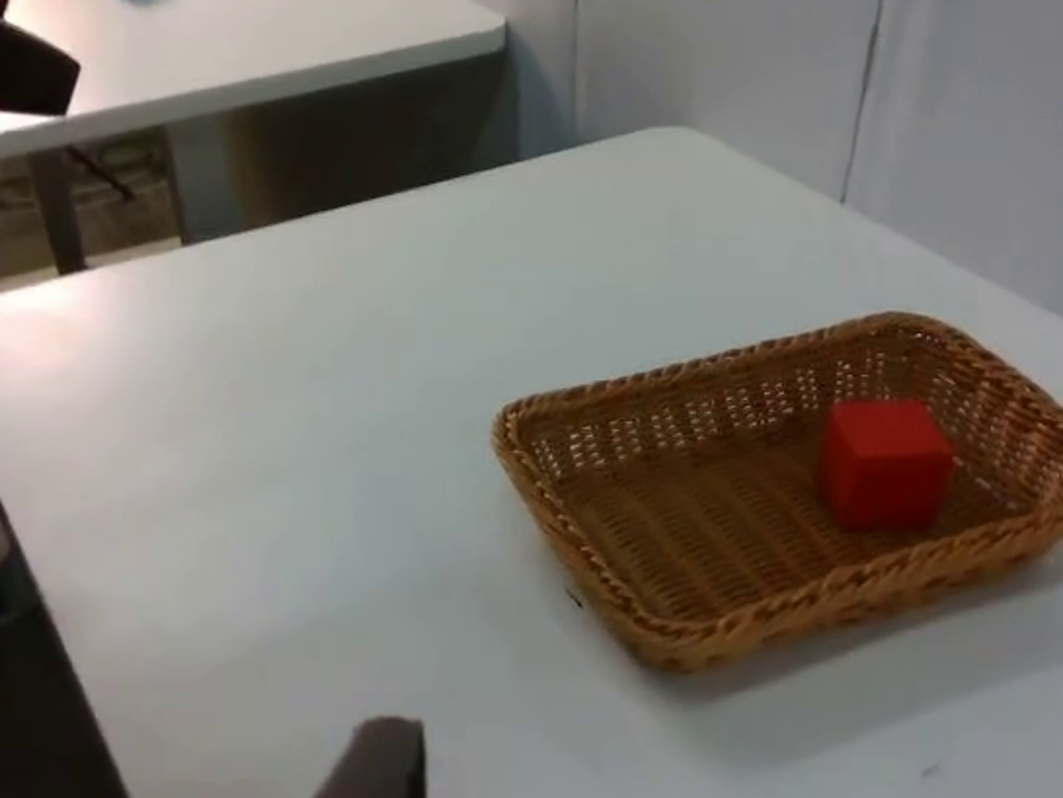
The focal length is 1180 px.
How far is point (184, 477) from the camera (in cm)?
69.4
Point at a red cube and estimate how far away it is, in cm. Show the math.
Location: (888, 461)
Edge pixels: (822, 465), (952, 465)
Span in the image = 952 - 822 = 130 px
True span ≈ 6.4 cm
Distance from the camera = focal length · true span / span in the image = 1180 · 6.4 / 130 = 58.1 cm
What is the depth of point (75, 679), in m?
0.58
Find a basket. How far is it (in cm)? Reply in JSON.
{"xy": [666, 480], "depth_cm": 66.7}
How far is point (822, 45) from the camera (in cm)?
93.5
